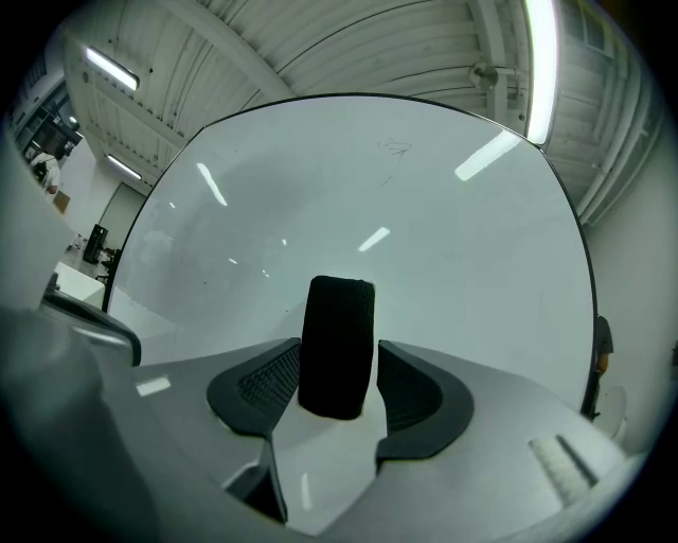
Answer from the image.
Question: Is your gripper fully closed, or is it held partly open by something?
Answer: Partly open, around a black block

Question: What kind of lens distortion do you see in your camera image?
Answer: Strong fisheye distortion

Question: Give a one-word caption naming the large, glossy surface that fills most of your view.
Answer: Whiteboard

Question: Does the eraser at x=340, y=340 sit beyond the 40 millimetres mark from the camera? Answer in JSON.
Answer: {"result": true}

